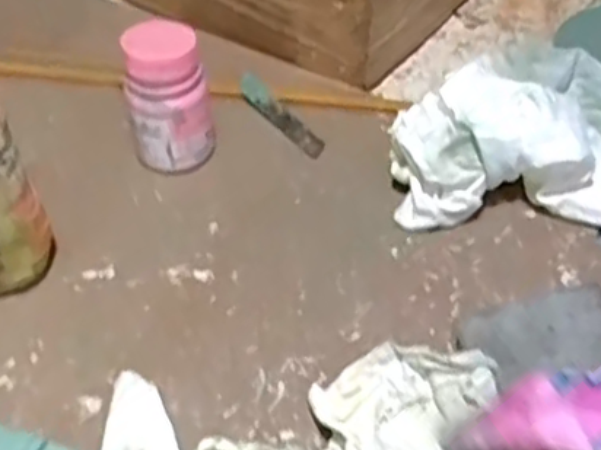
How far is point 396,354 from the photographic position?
0.506 m

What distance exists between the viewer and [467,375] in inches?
18.83

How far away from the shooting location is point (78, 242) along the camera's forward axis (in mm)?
611

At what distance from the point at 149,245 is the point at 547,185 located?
0.927 ft

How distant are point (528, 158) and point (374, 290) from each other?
0.138 m

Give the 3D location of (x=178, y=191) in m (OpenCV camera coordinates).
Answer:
(-0.088, -0.024, 0.646)

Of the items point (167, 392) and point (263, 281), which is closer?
point (167, 392)

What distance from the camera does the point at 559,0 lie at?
84.1cm

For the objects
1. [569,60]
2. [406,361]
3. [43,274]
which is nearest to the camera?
[406,361]

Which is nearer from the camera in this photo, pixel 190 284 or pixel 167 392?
pixel 167 392

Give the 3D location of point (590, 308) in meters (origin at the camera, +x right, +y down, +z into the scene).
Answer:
(0.179, 0.051, 0.532)

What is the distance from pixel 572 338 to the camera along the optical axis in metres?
0.520

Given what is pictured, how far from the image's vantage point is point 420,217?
0.613 m

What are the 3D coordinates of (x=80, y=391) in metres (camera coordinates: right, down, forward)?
(-0.131, 0.099, 0.532)

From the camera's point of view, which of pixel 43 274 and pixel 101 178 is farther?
pixel 101 178

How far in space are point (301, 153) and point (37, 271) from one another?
0.695 ft

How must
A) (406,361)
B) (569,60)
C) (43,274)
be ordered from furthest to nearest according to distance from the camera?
(569,60) → (43,274) → (406,361)

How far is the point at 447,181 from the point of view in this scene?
0.599m

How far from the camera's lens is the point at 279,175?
2.148 feet

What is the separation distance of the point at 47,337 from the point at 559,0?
0.575 m

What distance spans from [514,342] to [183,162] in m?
0.275

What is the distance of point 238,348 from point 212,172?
0.159 meters

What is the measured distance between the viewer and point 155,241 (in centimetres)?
61.4
